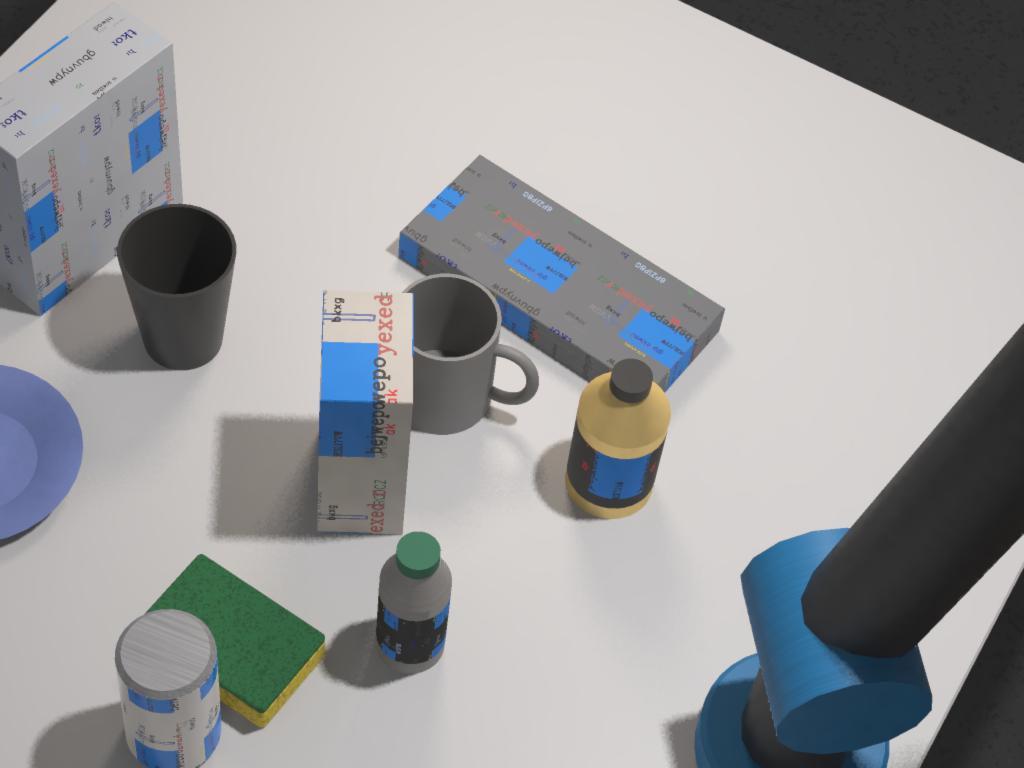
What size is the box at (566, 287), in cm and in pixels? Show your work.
Physical size ≈ 24.9 cm
Edge pixels: (430, 202), (689, 364)
Apparent size = √((689 − 430)² + (364 − 202)²) = 305 px
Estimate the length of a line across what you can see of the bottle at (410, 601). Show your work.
Physical size ≈ 4.9 cm
Edge pixels: (378, 599), (449, 605)
Apparent size = √((449 − 378)² + (605 − 599)²) = 71 px
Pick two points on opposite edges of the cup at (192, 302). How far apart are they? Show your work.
Physical size ≈ 12.9 cm
Edge pixels: (162, 205), (210, 360)
Apparent size = √((210 − 162)² + (360 − 205)²) = 162 px
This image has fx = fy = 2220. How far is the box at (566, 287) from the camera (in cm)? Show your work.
Depth = focal length × physical size / apparent size = 2220 × 24.9 / 305 = 181.2 cm
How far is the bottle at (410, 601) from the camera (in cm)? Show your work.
Depth = focal length × physical size / apparent size = 2220 × 4.9 / 71 = 153.2 cm
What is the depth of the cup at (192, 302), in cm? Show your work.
Depth = focal length × physical size / apparent size = 2220 × 12.9 / 162 = 176.8 cm
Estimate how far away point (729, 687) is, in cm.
156.6
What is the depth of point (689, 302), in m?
1.759
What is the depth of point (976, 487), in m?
1.242
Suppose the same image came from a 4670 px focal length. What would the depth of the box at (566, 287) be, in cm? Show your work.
Depth = focal length × physical size / apparent size = 4670 × 24.9 / 305 = 381.3 cm
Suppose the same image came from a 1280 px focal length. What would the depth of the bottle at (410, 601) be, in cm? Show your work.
Depth = focal length × physical size / apparent size = 1280 × 4.9 / 71 = 88.3 cm
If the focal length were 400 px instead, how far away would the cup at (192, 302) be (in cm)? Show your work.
Depth = focal length × physical size / apparent size = 400 × 12.9 / 162 = 31.9 cm
